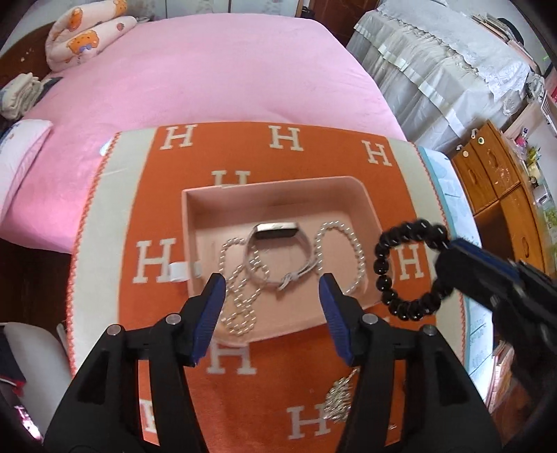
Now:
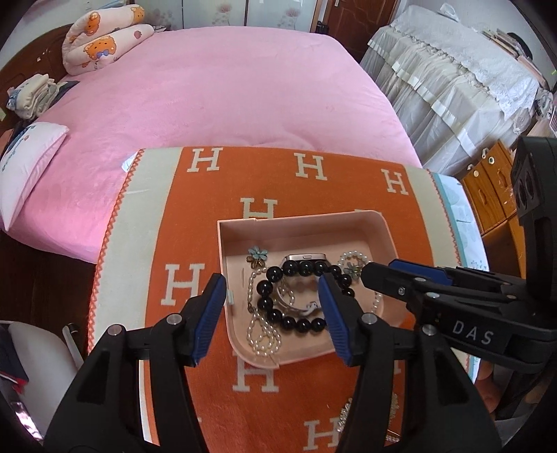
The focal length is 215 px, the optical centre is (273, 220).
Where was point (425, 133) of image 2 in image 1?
[413, 114]
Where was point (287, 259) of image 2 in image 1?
[259, 228]
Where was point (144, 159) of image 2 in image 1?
[120, 141]
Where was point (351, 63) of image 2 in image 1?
[334, 45]
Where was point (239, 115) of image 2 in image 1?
[219, 97]
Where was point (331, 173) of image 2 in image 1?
[308, 144]
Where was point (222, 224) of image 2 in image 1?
[188, 193]
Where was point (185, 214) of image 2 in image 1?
[157, 190]
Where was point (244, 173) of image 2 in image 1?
[217, 147]
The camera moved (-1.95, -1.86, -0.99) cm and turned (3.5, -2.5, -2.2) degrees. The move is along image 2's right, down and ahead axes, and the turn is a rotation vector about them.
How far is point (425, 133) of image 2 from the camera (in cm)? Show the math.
In image 1: (413, 114)
Lens distortion: too large to triangulate
Depth by eye ≈ 102.9 cm
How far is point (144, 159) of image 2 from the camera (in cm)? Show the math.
In image 1: (120, 141)
Lens distortion: too large to triangulate
Depth by eye ≈ 27.4 cm
